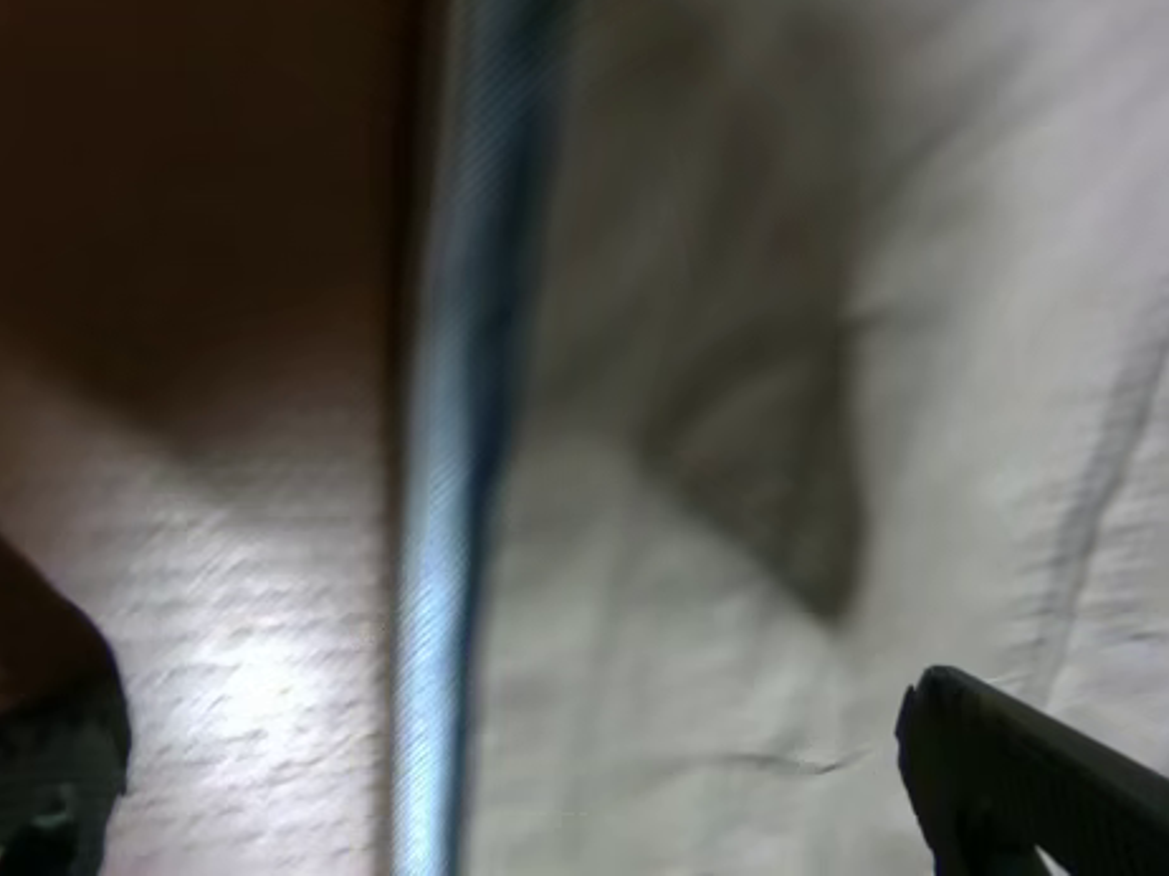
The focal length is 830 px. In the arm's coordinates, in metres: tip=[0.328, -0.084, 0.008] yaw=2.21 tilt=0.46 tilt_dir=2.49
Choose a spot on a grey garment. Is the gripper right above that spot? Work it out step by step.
Grey garment: pixel (896, 456)
Spot straight below the gripper: (447, 628)
Gap right in the picture ≈ 0.081 m
Gap up in the picture ≈ 0.013 m
Picture right, in the arm's axes = (cos(yaw), sin(yaw)) = (cos(2.21), sin(2.21)) = (-0.597, 0.803)
Picture up, in the arm's axes = (-sin(yaw), cos(yaw)) = (-0.803, -0.597)
Move = gap right × picture right + gap up × picture up = 0.081 × (-0.597, 0.803) + 0.013 × (-0.803, -0.597) = (-0.059, 0.057) m
Target = tip + move = (0.328, -0.084) + (-0.059, 0.057) = (0.269, -0.027) m
Distance to move = √((-0.059)² + 0.057²) = 0.082 m
Lined up (within 0.02 m)? 0.082 ≥ 0.02, so no
